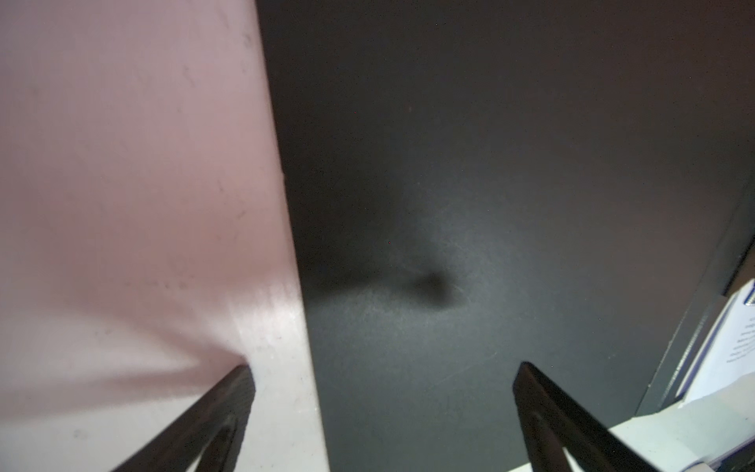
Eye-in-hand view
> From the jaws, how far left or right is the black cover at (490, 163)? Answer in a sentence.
Seen from the wrist camera, the black cover at (490, 163) is offset from the fingertips by 4.0 centimetres right.
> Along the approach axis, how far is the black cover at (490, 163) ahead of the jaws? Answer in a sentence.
The forward offset of the black cover at (490, 163) from the gripper's fingertips along the approach axis is 3.0 centimetres.
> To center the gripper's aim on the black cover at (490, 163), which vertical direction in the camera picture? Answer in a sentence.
In the camera picture, the vertical way to aim at the black cover at (490, 163) is up.
